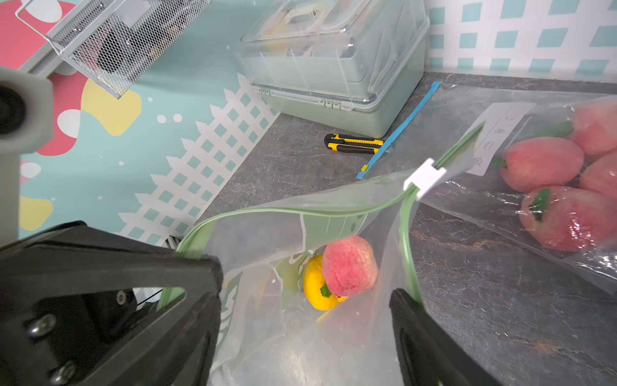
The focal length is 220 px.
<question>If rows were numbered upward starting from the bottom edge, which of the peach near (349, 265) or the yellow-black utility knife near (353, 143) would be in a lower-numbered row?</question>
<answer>the peach</answer>
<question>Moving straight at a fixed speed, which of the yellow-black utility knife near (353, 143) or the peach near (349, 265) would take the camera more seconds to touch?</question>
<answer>the yellow-black utility knife</answer>
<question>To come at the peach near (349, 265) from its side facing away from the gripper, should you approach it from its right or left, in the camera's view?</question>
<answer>right</answer>
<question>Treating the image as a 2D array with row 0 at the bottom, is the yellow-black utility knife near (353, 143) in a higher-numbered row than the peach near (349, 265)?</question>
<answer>yes</answer>
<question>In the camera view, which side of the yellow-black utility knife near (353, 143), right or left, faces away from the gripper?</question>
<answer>right</answer>
